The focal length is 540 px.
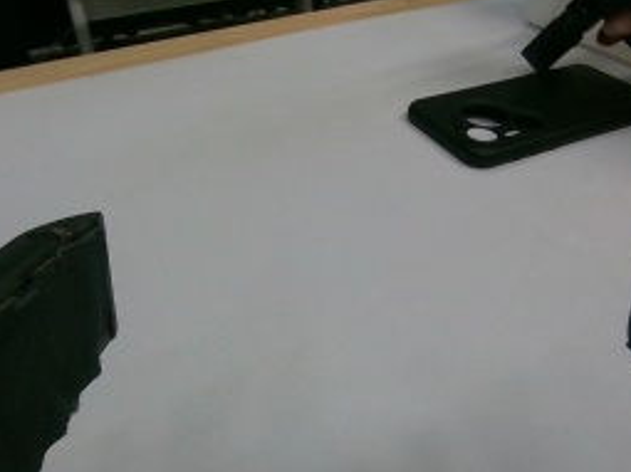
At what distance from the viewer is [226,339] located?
0.21m

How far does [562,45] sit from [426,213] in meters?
0.19

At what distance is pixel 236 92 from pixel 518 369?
267 millimetres

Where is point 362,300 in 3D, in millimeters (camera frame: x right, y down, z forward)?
(20, 27, 227)

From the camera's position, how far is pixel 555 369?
201mm

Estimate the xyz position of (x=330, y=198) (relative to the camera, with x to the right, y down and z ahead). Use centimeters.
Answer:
(0.8, -2.0, 28.2)

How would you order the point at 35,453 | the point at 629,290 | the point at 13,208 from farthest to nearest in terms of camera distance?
the point at 13,208 > the point at 629,290 > the point at 35,453

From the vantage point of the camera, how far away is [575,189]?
0.29 metres

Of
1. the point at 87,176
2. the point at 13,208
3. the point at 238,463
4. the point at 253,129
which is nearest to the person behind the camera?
the point at 238,463

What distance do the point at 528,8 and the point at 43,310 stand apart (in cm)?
51.5

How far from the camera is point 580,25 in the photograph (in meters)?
0.33

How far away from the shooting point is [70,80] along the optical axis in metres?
0.39

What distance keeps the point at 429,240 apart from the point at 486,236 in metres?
0.03

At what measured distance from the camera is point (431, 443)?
179mm

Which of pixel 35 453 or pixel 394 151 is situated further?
pixel 394 151

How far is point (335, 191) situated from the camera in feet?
0.94

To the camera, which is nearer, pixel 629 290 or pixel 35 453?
pixel 35 453

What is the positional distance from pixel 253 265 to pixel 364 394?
0.08 metres

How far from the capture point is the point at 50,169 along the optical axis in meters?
0.30

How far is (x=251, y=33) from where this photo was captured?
51.9 cm

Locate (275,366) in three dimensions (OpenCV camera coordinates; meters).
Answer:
(-0.015, 0.049, 0.202)

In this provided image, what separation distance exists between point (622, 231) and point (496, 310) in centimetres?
9.3
